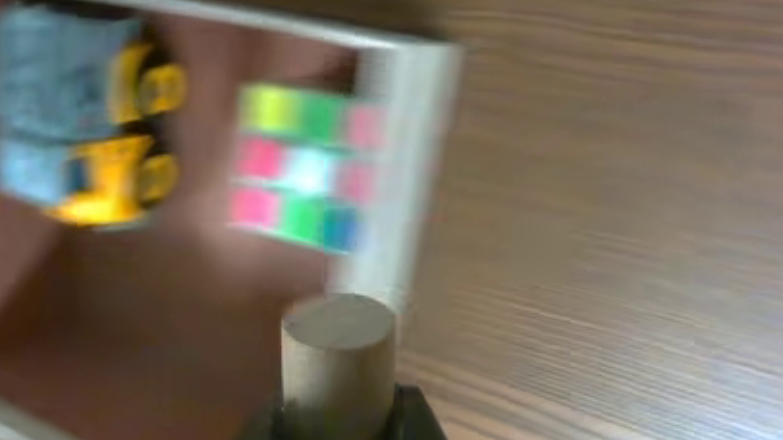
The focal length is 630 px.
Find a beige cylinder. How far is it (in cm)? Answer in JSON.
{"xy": [338, 327], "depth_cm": 8.0}
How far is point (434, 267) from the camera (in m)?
0.275
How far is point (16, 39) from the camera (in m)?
0.251
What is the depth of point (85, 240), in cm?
34.7
